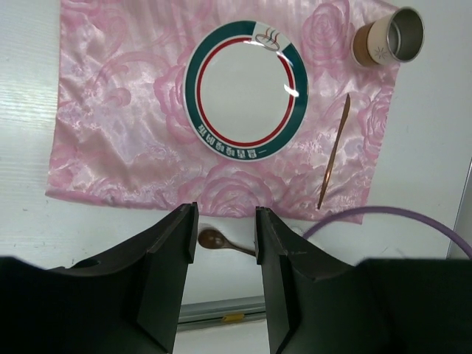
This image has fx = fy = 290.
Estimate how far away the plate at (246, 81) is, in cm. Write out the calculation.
True size ~ 19.8 cm
Edge pixels: (245, 21), (245, 161)
Size in the image = 161 - 21 = 140 px
Distance from the camera = focal length * true size / size in the image = 290 * 19.8 / 140 = 41.0 cm
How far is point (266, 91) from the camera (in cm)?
44.9
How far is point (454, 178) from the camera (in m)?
0.669
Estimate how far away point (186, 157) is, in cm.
42.0
